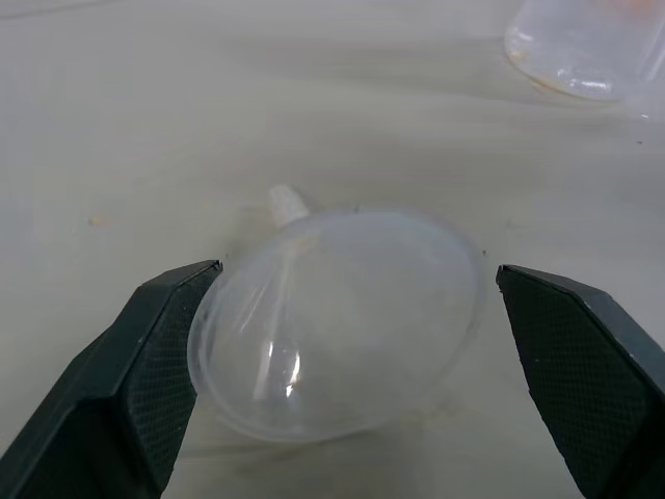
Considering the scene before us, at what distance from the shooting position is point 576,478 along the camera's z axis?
0.07 meters

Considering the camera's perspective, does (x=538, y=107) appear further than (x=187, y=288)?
Yes

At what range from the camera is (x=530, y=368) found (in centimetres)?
8.6

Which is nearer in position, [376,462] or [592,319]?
[592,319]

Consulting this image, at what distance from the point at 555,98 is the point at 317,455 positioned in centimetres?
21.2

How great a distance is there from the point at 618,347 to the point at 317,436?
65mm

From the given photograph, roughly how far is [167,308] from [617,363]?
73 mm

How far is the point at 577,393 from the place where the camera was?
2.76 inches

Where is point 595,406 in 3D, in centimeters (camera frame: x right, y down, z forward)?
(4.3, 2.5, 6.6)

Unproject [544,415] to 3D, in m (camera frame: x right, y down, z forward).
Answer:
(0.041, 0.032, 0.079)

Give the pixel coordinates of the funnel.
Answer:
[338,321]

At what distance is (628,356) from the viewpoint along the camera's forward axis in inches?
2.37

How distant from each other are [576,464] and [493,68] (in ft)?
0.69

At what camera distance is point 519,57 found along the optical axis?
0.731ft

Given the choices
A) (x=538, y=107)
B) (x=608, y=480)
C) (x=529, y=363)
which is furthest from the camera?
(x=538, y=107)

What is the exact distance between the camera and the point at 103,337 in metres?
0.07

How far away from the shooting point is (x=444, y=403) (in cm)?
10.2

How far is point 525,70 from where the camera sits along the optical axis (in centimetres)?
21.9
